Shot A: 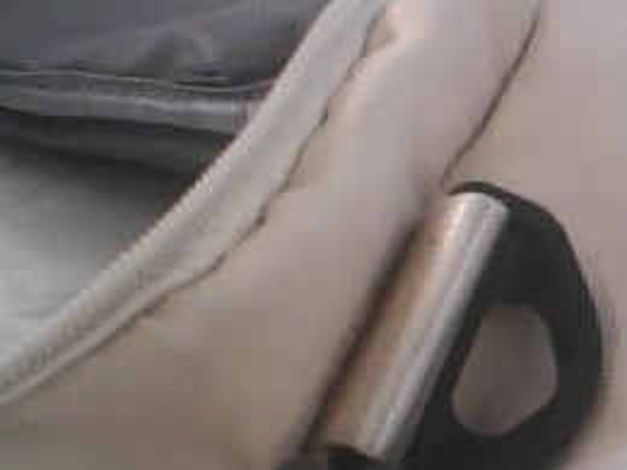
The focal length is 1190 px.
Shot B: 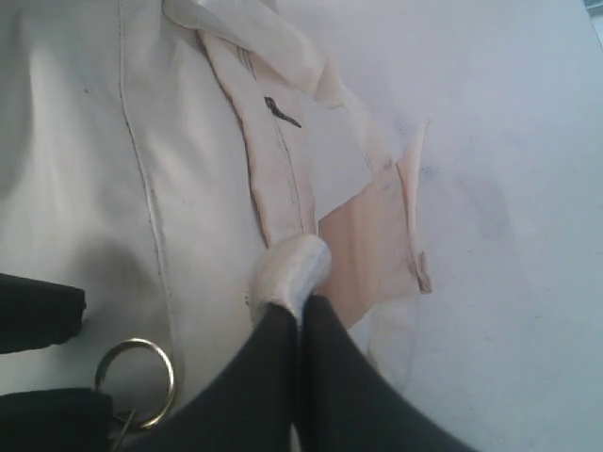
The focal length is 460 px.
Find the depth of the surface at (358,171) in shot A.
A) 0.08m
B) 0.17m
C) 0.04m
B
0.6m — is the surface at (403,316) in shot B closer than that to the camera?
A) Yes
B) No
A
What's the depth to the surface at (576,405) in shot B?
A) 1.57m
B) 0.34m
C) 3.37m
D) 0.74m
B
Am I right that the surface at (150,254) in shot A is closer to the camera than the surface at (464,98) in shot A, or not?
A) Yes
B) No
A
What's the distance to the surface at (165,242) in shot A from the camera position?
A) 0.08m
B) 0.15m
B
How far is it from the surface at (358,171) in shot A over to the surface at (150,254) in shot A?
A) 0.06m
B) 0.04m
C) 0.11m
B
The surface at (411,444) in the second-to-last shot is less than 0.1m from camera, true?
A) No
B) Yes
A
